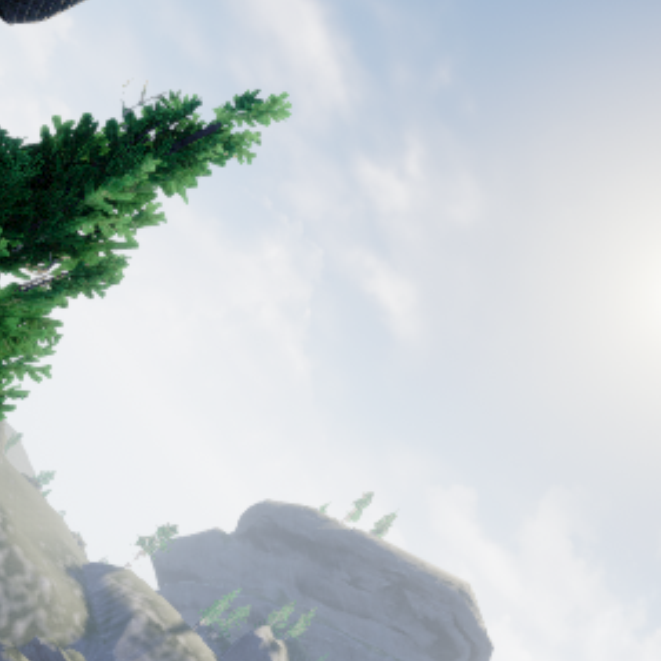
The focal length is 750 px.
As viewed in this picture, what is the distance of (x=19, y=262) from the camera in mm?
5953

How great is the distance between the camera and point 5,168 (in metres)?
5.56

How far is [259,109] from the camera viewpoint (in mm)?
6793

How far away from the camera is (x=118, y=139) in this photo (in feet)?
20.3

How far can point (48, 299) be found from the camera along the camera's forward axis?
19.8 feet

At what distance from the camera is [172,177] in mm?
6542

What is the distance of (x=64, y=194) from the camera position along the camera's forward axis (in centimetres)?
612

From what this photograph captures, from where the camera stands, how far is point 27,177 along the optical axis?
224 inches
